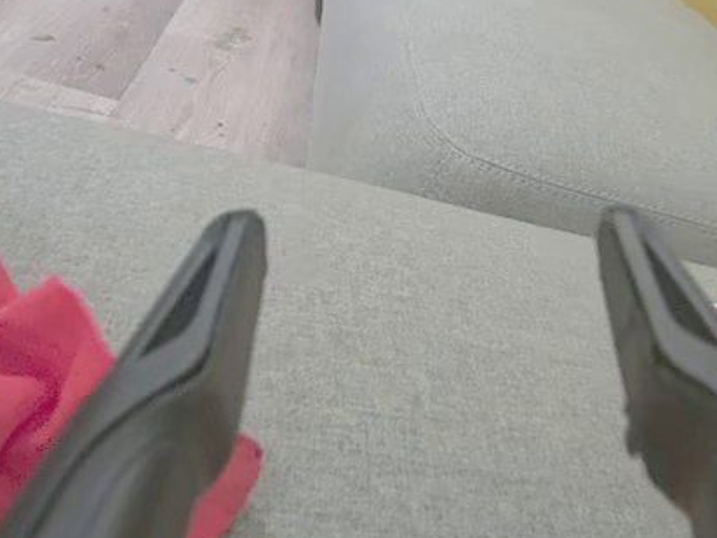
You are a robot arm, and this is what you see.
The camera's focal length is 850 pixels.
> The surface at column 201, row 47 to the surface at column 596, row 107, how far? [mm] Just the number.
924
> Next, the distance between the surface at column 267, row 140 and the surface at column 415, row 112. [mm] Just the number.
612
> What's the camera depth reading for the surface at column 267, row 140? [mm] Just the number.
1208
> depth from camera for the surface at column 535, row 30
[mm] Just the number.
768
